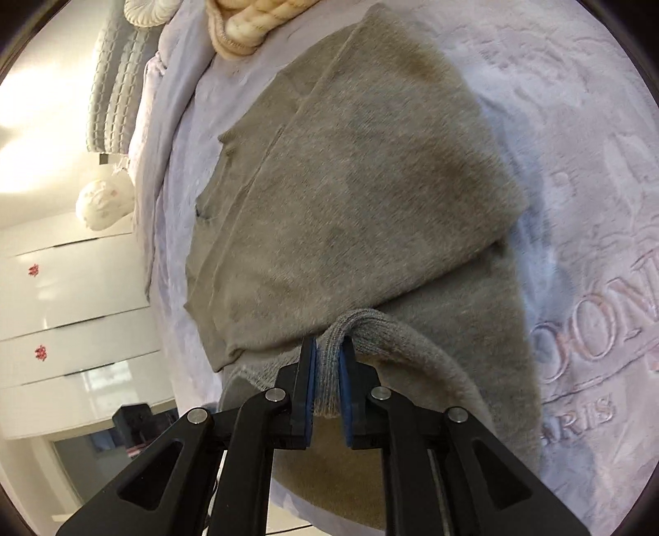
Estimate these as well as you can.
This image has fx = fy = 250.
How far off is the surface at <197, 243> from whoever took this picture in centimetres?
32.6

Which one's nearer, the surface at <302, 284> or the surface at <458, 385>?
surface at <458, 385>

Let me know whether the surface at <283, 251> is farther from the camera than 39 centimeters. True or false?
false

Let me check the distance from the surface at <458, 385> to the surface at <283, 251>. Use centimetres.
13.9

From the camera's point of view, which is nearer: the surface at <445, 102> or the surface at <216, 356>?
surface at <445, 102>

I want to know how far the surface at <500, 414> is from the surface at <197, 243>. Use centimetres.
37.3

